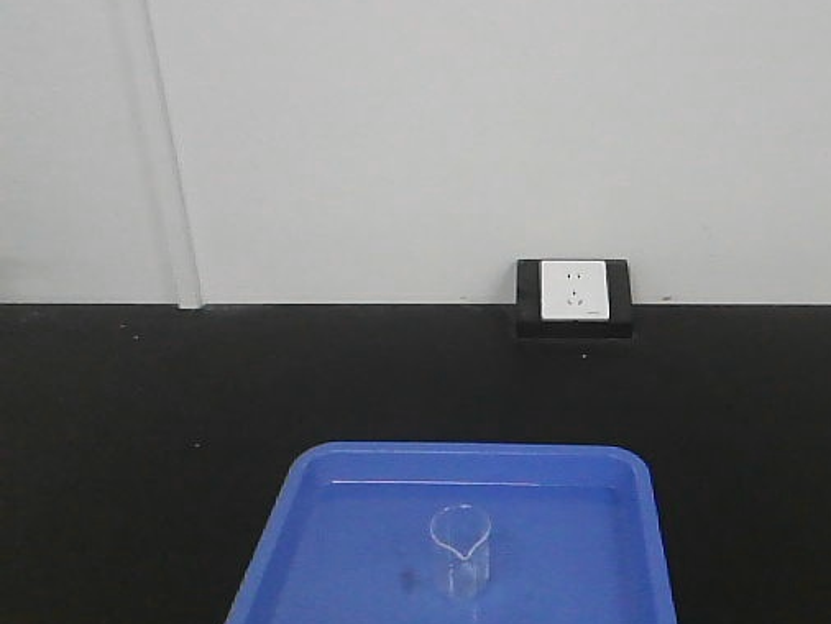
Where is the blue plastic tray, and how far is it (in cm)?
(353, 526), 72.5 cm
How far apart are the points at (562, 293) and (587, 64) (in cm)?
28.1
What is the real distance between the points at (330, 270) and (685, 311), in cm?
47.6
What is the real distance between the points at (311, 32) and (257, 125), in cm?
13.7
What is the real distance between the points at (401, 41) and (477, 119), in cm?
12.7
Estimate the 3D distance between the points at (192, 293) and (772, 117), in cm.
78.6
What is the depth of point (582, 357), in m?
0.994
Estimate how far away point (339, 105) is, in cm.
97.9
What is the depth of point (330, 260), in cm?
107.0
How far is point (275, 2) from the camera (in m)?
0.935
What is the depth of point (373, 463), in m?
0.772
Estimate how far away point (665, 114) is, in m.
0.988
